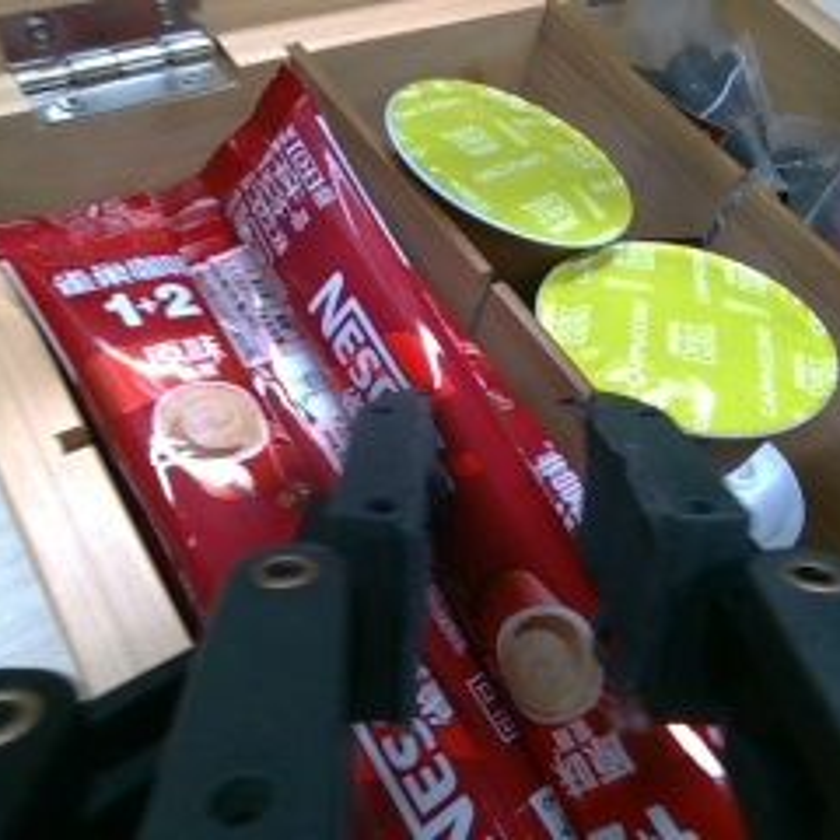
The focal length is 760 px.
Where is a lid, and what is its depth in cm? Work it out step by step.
Position in the image: (684, 334)
Endpoints: (553, 270), (828, 402)
Apparent size = √((828 - 553)² + (402 - 270)²) = 305 px
Physical size ≈ 5.3 cm
Distance = focal length × physical size / apparent size = 760 × 5.3 / 305 = 13.2 cm
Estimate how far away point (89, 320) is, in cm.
10.8
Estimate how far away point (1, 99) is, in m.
0.134
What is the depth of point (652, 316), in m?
0.135
